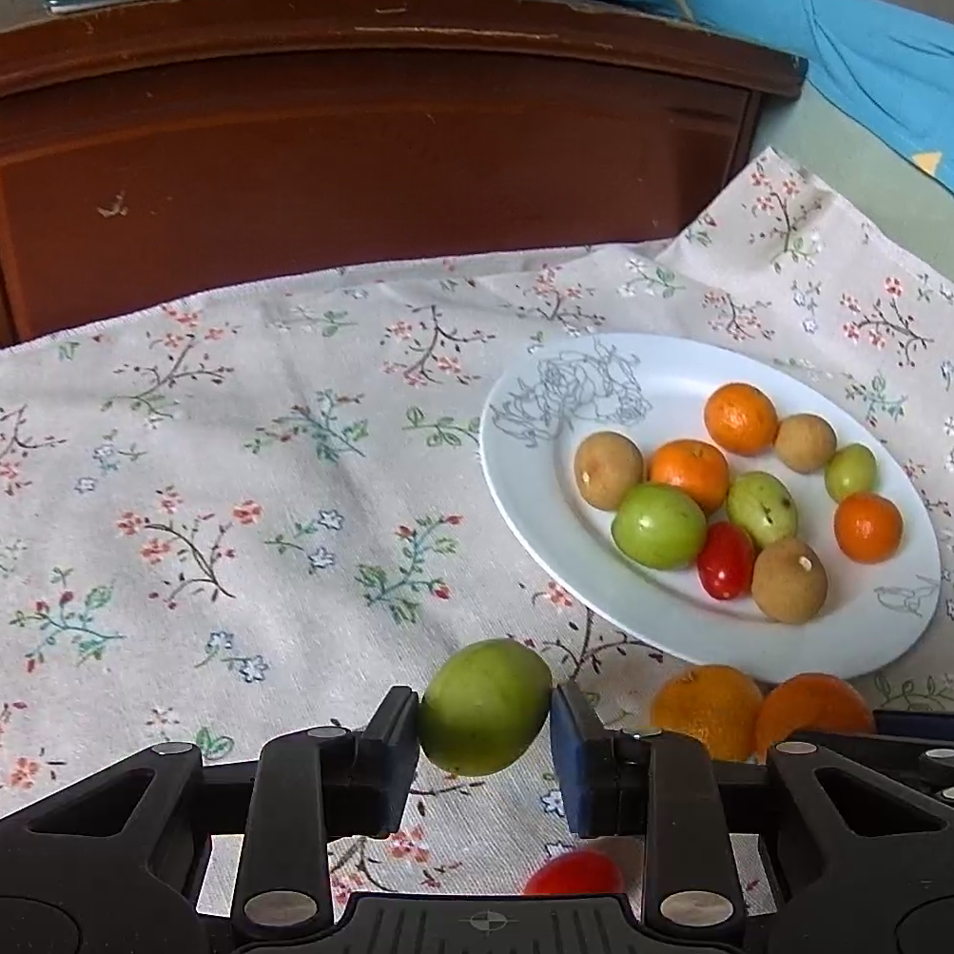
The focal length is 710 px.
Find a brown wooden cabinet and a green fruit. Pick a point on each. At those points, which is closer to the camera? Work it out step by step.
Brown wooden cabinet: at (347, 158), depth ≈ 30.8 cm
Green fruit: at (486, 719), depth ≈ 14.1 cm
Depths: 14.1 < 30.8
Closer to the camera: green fruit
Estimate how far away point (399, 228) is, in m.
0.351
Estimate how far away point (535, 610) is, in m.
0.234
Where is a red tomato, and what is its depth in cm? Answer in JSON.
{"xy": [574, 874], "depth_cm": 15.9}
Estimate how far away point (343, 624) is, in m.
0.217
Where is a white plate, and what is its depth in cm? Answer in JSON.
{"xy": [537, 482], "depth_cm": 25.9}
